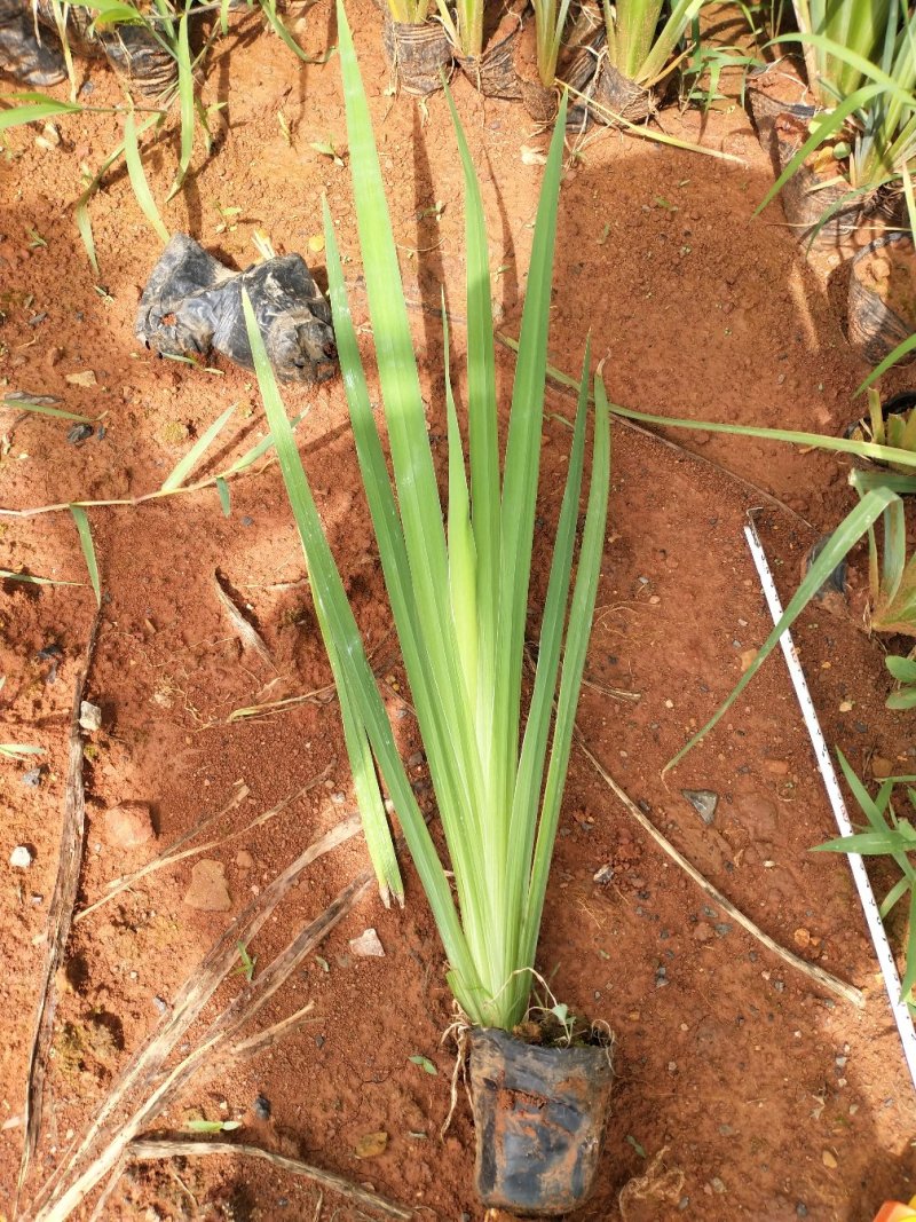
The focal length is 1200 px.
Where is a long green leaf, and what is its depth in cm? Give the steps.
Location: (405, 426)
Edges: (339, 5), (473, 818)
Span in pixels = sqrt((473 - 339)**2 + (818 - 5)**2) = 824 px
Actual span ~ 50.4 cm
Distance = focal length * actual span / span in pixels = 1200 * 50.4 / 824 = 73.4 cm
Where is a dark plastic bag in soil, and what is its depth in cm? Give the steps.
Location: (536, 1120)
Edges: (534, 1045), (538, 1214)
Span in pixels = sqrt((538 - 534)**2 + (1214 - 1045)**2) = 169 px
Actual span ~ 10.3 cm
Distance = focal length * actual span / span in pixels = 1200 * 10.3 / 169 = 73.1 cm
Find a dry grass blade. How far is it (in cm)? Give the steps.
Location: (60, 919)
Edges: (16, 1192), (99, 612)
Span in pixels = sqrt((99 - 16)**2 + (1192 - 612)**2) = 586 px
Actual span ~ 40.1 cm
Distance = focal length * actual span / span in pixels = 1200 * 40.1 / 586 = 82.1 cm
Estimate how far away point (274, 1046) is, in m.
0.794
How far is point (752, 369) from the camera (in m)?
1.037
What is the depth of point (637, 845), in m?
0.863
